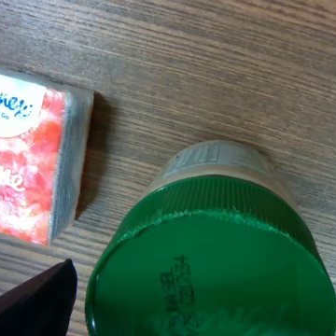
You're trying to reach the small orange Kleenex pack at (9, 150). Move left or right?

left

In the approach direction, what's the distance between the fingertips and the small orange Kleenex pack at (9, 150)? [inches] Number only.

1.8

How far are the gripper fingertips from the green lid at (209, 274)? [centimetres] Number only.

2.3

